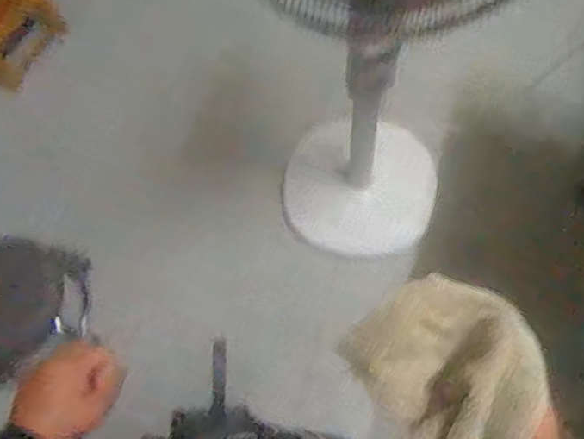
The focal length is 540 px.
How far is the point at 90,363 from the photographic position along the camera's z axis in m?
0.545

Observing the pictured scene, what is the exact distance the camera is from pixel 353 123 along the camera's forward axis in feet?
4.309

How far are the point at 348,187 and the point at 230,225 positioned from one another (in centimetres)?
32.8

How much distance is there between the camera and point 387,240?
151.2 centimetres

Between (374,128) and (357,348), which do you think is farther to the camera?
(374,128)

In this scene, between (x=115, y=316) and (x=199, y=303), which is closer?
(x=115, y=316)

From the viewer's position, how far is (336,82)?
123.9cm

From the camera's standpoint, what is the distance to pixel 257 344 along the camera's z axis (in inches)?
60.23

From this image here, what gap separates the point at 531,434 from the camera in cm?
35.1

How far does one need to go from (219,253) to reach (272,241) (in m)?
0.144

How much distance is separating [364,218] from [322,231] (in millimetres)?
121

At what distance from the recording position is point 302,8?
1010 mm

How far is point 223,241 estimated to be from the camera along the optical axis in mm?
1450

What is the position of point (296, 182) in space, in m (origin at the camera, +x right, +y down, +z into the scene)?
(0.013, -0.096, 1.399)

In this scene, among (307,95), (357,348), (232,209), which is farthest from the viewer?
(232,209)

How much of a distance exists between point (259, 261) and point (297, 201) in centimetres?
19.5

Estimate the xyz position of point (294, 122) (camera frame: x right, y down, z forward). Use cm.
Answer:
(0.5, -23.1, 129.2)

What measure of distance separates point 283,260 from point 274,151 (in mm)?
324

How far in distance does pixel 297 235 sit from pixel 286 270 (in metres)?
0.101

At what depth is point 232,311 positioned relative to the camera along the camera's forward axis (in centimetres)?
150.7

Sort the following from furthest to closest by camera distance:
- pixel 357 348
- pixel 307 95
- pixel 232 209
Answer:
pixel 232 209, pixel 307 95, pixel 357 348

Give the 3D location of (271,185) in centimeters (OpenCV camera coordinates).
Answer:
(-5.1, -8.7, 138.8)

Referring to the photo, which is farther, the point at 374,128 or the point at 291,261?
the point at 291,261
